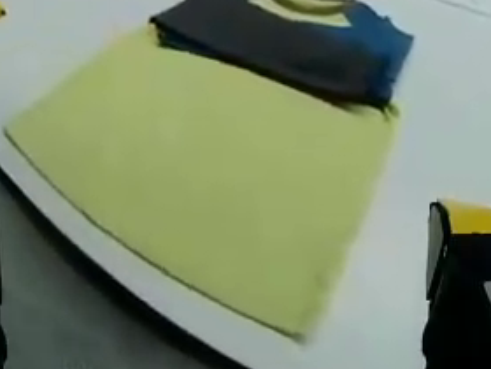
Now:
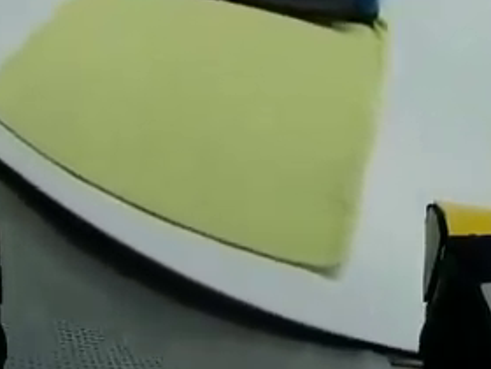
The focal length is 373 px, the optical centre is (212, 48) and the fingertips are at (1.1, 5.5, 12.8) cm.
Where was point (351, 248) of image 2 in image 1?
[321, 320]
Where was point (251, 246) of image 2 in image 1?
[234, 306]
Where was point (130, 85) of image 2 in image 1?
[148, 143]
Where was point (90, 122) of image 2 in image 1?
[107, 172]
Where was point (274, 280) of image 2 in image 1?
[250, 338]
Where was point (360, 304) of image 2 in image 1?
out of view
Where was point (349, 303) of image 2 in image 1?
[314, 368]
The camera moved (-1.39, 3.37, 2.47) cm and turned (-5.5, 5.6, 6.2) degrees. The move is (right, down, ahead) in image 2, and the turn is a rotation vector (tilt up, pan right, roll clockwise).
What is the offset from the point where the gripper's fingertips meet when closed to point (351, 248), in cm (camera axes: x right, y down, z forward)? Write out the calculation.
In image 1: (321, 320)
Lens distortion: too large to triangulate
Depth ~ 20.1 cm
Right of the camera ~ 8.9 cm
Down from the camera ~ 12.7 cm
Offset = (right, down, depth) - fingertips = (8.9, 12.7, 20.1) - (1.1, 5.5, 12.8) = (7.8, 7.2, 7.3) cm
Between the fingers? no
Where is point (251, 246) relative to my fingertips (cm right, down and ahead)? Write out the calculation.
In image 1: (234, 306)
Lens distortion: too large to triangulate
Depth ~ 21.2 cm
Right of the camera ~ 2.5 cm
Down from the camera ~ 12.6 cm
Offset = (right, down, depth) - fingertips = (2.5, 12.6, 21.2) - (1.1, 5.5, 12.8) = (1.4, 7.1, 8.4) cm
Between the fingers? no
